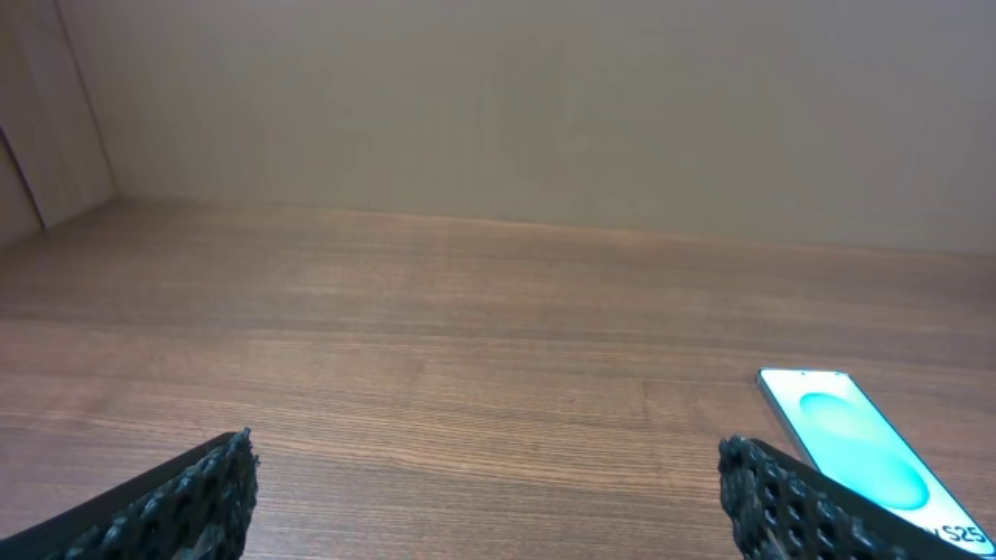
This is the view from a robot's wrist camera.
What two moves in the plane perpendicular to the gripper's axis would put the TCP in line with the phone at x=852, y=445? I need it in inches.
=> The gripper should go 8.9 in right and 6.4 in down.
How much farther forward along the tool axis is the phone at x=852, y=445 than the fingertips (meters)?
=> 0.171 m more.
